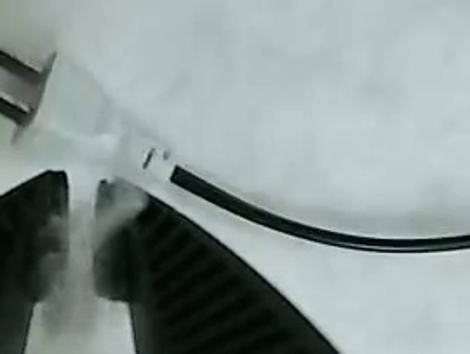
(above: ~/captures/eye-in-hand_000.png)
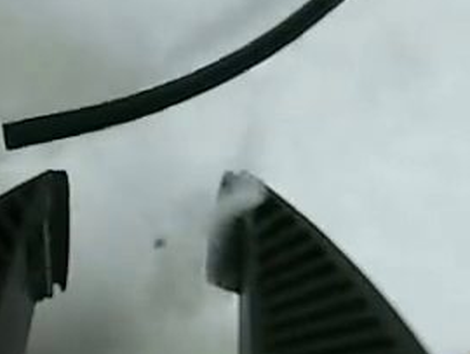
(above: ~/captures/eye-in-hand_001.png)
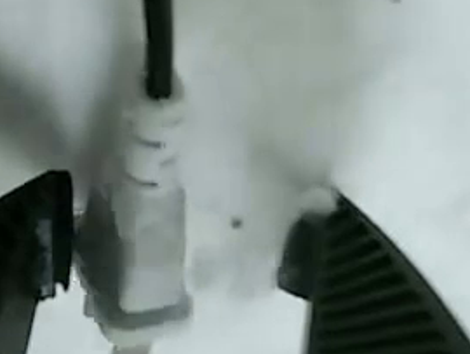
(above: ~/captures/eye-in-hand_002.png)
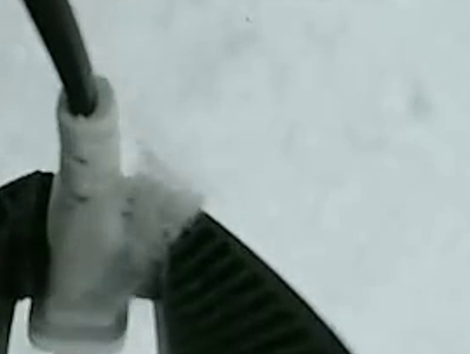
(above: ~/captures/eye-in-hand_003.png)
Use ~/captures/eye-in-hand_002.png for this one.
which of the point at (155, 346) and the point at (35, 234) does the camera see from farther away I think the point at (155, 346).
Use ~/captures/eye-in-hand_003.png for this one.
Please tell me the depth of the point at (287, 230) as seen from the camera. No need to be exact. 27 centimetres from the camera.
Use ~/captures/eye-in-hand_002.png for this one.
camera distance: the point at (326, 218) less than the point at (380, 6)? No
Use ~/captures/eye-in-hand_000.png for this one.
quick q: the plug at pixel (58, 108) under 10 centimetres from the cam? No
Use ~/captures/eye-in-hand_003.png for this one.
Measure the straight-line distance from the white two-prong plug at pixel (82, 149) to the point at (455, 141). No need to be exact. About 19 centimetres, straight-line.
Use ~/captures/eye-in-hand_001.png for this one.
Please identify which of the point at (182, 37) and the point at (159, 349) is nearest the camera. The point at (182, 37) is closer.
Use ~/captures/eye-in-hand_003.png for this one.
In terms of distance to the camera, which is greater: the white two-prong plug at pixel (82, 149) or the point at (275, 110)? The point at (275, 110), it's more distant.
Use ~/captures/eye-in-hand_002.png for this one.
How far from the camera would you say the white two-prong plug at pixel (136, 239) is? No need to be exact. The white two-prong plug at pixel (136, 239) sits about 11 centimetres away.
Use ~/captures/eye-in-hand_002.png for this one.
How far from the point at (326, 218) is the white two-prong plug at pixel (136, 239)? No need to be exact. Close to 3 centimetres.
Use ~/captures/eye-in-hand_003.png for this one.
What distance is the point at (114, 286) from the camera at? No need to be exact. Approximately 12 centimetres.
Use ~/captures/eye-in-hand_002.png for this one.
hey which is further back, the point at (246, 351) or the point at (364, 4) Looks like the point at (246, 351).
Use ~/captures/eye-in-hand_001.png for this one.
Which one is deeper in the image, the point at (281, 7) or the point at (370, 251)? That's the point at (370, 251).
